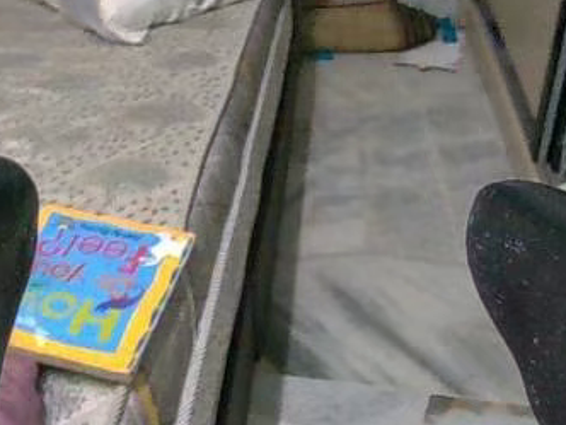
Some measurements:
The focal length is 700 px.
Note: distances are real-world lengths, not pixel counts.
- The spot at <200, 96> to the spot at <539, 320>, how far? Tell me briefly.
- Somewhere around 865 millimetres.
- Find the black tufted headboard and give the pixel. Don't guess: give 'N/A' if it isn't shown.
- N/A
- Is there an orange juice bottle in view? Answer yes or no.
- no
- What's the distance from my viewpoint to the spot at <72, 188>? Tell me briefly.
- 771 millimetres or so.
